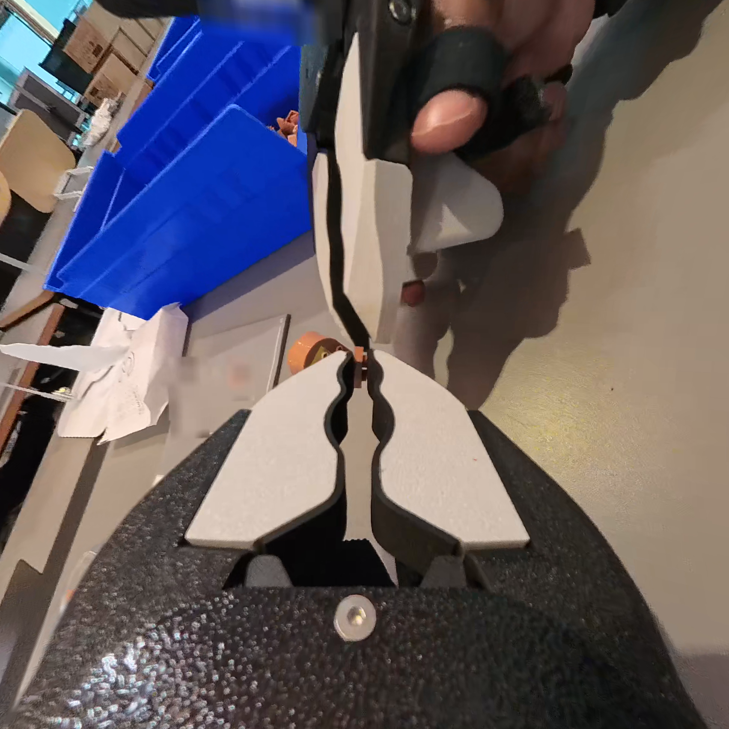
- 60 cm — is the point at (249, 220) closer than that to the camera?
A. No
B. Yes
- B
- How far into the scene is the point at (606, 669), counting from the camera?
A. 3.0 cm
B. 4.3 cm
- B
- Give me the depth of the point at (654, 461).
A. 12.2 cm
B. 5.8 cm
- A
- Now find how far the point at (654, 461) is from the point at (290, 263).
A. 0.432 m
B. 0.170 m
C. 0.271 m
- C
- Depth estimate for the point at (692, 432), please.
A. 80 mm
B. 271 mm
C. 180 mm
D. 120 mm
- D
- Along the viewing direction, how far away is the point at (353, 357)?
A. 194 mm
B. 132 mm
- B
